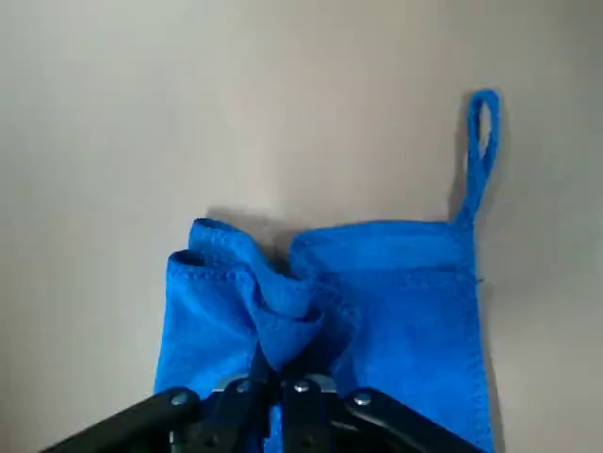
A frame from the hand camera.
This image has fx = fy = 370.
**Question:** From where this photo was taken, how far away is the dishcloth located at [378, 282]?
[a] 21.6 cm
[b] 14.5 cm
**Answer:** [b]

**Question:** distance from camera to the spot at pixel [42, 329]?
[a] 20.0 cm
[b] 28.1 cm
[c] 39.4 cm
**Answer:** [a]

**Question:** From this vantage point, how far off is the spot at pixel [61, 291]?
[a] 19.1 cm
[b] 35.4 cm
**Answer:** [a]

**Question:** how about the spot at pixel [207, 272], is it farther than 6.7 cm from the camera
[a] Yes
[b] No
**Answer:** [a]

